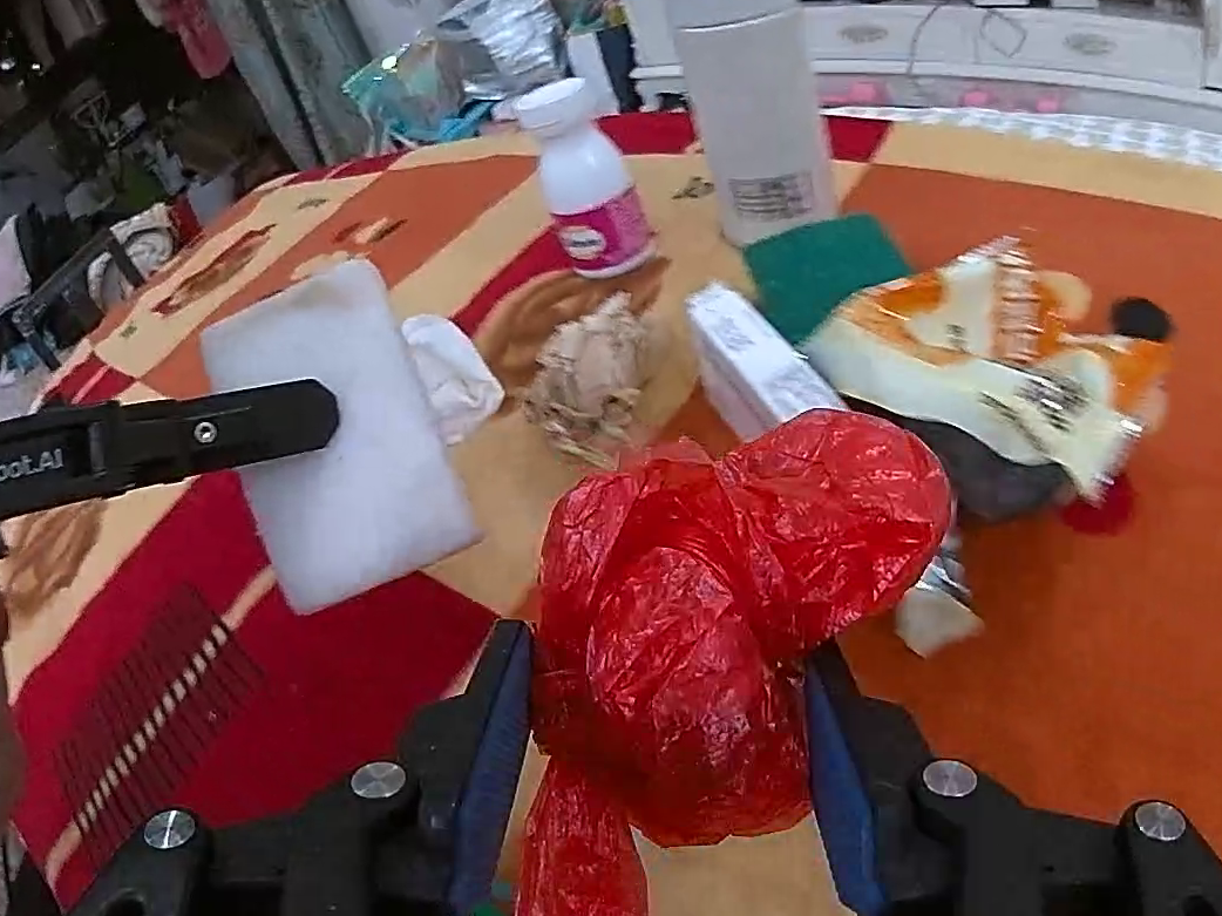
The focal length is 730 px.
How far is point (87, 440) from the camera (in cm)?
10.1
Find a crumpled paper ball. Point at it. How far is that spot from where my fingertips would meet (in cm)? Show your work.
Where the fingertips would meet: at (654, 658), depth ≈ 12.9 cm
Crumpled paper ball: at (595, 377), depth ≈ 27.2 cm
Ahead = object depth − fingertip depth = 27.2 − 12.9 = 14.3 cm
Right of the fingertips ≈ -2.1 cm
Down from the fingertips ≈ -6.7 cm
Distance = √(ahead² + right² + down²) = √(14.3² + (-2.1)² + (-6.7)²) = 15.9 cm
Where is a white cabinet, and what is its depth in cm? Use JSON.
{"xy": [1052, 25], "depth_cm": 119.1}
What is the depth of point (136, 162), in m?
2.749
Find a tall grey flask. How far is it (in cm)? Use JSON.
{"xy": [753, 95], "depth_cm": 30.4}
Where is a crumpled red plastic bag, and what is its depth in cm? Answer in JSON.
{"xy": [700, 599], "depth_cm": 9.4}
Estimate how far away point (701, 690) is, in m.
0.090
